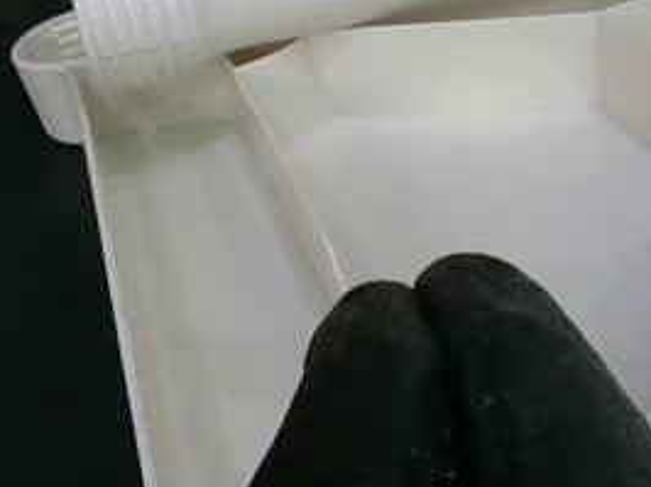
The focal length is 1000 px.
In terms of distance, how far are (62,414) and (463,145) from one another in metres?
0.14

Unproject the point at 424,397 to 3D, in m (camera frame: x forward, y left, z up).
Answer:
(0.074, -0.007, -0.011)

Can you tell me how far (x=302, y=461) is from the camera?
0.228 feet

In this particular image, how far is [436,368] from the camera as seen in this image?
3.11 inches

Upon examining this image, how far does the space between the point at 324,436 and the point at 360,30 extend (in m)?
0.27

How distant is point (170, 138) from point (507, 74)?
117 mm

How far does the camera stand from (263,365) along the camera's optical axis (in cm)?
25.1

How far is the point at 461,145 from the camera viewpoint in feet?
1.04

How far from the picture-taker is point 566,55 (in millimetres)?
308

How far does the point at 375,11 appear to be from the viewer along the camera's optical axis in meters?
0.32

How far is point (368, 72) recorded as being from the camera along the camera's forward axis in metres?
0.33

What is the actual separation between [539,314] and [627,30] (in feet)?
0.76

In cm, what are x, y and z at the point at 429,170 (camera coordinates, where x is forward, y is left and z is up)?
(30.9, -3.3, 2.3)

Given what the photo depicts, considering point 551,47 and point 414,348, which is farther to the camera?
point 551,47

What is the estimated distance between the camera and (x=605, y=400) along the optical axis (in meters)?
0.07

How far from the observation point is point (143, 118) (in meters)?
0.34

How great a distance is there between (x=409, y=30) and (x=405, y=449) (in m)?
0.27

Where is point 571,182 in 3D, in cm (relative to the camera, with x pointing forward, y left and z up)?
(28.9, -7.2, 1.8)

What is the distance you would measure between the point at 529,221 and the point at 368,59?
8.4 cm
